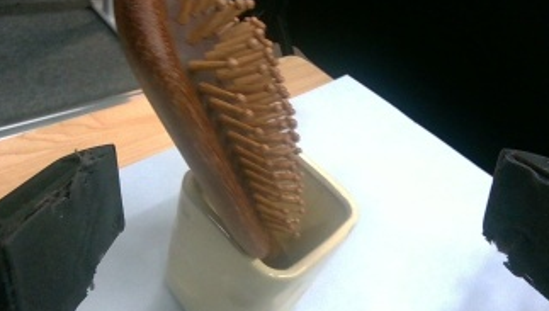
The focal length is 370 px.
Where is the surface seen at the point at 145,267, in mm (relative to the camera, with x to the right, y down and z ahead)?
(-93, 81, 265)

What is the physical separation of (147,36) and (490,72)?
3.913 ft

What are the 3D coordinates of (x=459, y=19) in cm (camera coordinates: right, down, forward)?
(54.3, -39.9, 107.4)

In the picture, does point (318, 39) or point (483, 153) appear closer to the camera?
point (483, 153)

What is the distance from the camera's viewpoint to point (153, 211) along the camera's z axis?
0.980 feet

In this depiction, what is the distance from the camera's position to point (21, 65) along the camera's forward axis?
4.120 feet

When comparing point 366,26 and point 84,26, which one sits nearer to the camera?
point 366,26

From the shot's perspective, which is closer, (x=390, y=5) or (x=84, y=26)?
(x=390, y=5)

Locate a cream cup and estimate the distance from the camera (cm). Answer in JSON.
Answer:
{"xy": [249, 274], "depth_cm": 17.5}

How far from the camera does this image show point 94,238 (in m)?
0.076

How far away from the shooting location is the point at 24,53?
1.299m

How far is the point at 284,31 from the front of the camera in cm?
144.7

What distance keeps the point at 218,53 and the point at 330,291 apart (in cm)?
24.3

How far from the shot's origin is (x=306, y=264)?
17.8 centimetres

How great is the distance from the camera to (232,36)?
111mm

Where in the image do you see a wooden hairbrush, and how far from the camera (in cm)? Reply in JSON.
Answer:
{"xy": [206, 85], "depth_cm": 10.3}

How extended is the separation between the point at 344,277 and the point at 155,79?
26.5 cm

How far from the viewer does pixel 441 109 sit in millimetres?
1185
